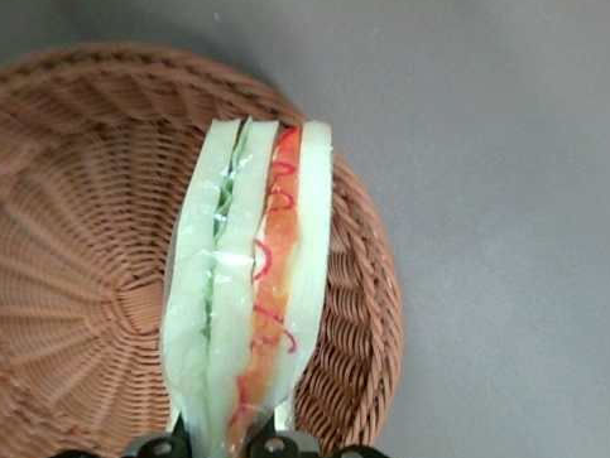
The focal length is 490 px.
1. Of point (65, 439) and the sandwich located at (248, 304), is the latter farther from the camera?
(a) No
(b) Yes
a
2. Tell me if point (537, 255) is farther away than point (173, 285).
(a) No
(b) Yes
b
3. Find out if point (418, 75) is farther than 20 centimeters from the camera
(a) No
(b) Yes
b
